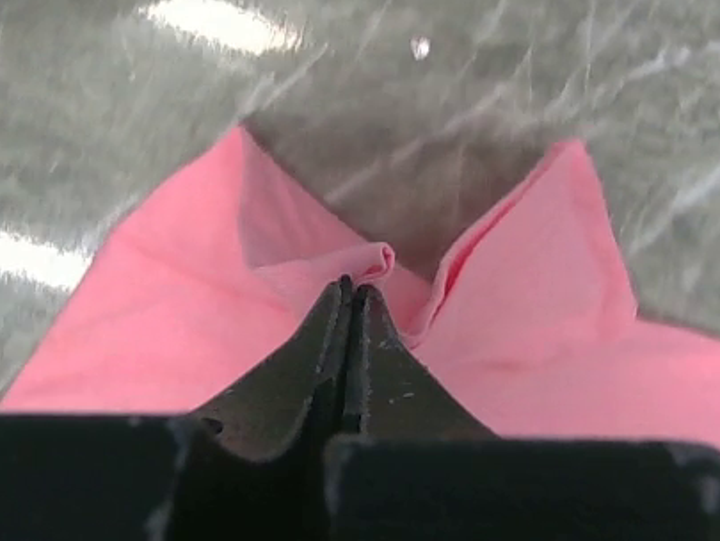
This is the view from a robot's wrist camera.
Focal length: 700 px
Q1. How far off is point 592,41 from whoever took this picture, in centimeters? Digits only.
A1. 25.7

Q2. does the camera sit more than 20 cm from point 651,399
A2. Yes.

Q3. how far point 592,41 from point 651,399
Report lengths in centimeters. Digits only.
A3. 15.6

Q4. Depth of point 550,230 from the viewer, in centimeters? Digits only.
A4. 27.2

